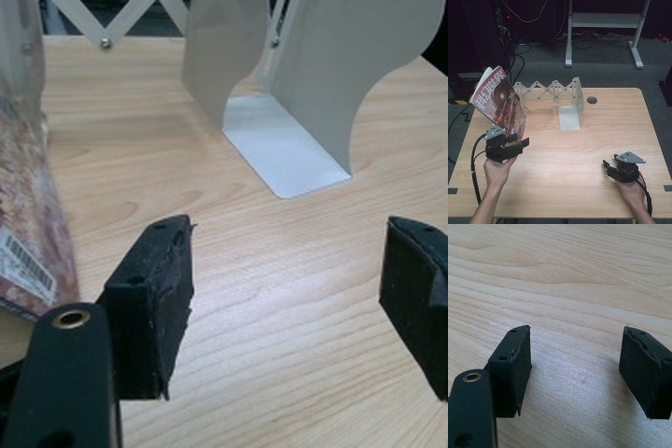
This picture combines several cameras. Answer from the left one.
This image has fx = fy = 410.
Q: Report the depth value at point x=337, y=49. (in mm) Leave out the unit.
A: 337
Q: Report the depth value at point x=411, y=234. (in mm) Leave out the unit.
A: 88
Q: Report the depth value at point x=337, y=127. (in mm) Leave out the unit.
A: 359
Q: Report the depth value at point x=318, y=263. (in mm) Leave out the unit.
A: 288
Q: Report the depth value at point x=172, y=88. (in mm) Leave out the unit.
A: 395
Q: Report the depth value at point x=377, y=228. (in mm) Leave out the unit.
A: 327
